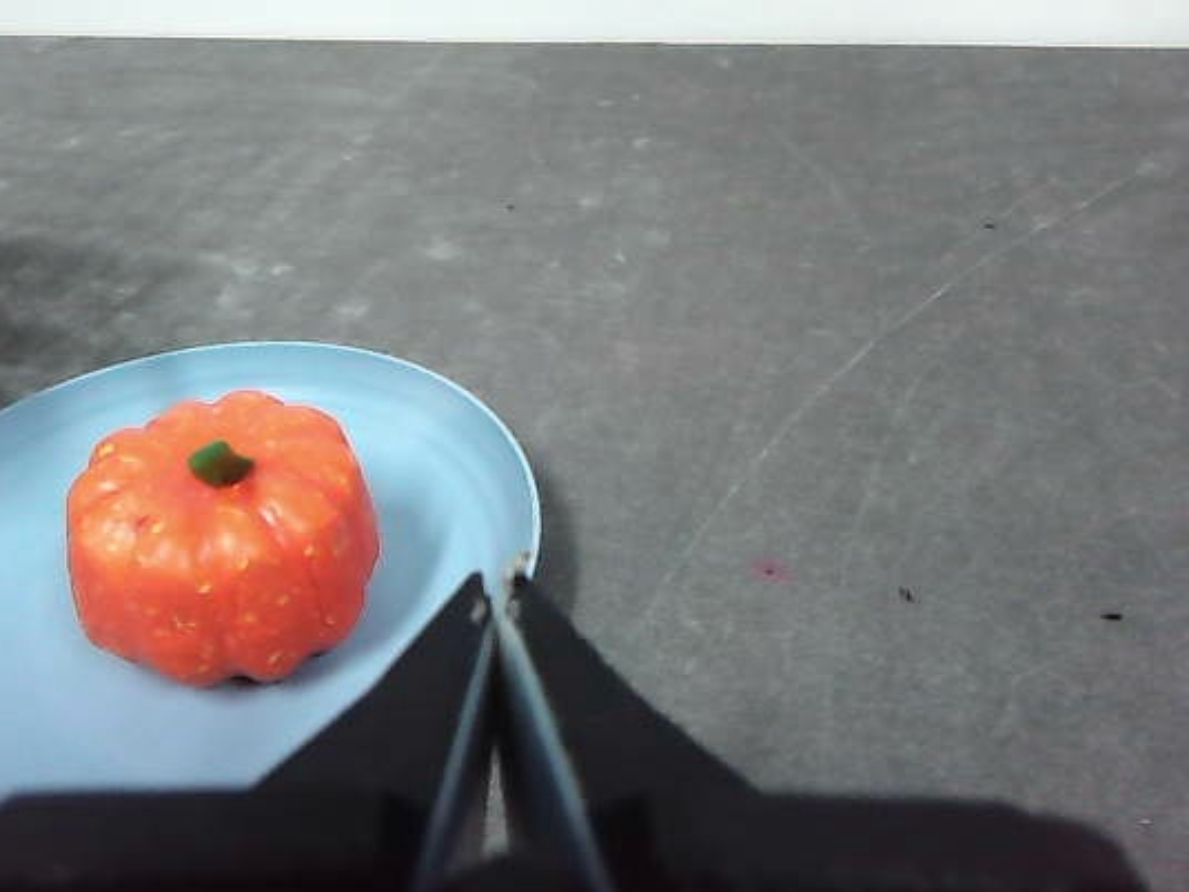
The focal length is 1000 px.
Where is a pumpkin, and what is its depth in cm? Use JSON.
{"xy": [220, 520], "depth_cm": 24.0}
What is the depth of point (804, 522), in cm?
30.8
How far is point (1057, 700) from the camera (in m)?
0.252
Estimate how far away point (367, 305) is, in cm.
43.3
